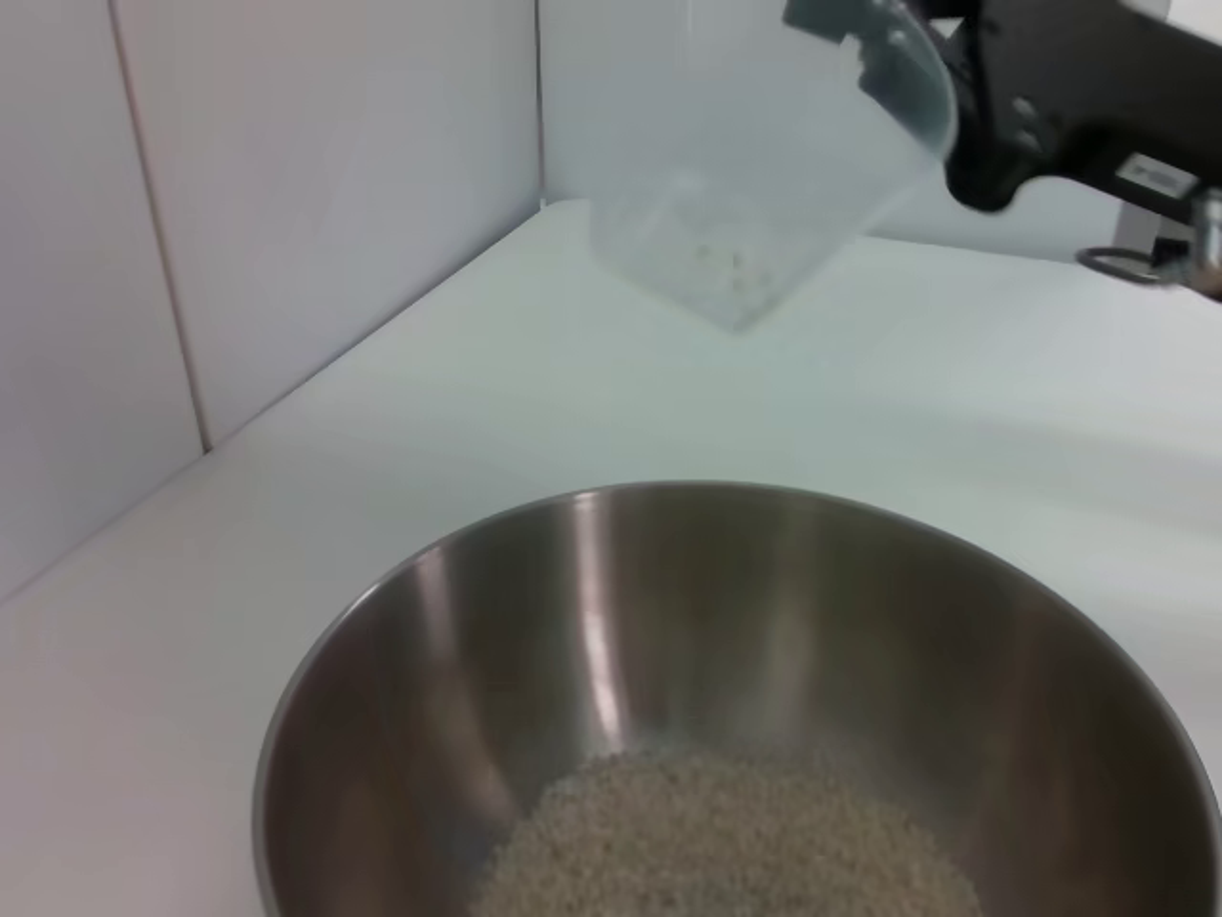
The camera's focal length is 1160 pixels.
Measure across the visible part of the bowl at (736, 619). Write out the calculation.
True size ≈ 21.7 cm
Edges: (283, 700), (1161, 700)
Size in pixels = 1161 - 283 = 878 px
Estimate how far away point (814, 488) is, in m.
0.527
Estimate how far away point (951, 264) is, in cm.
74.4
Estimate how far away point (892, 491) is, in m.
0.526
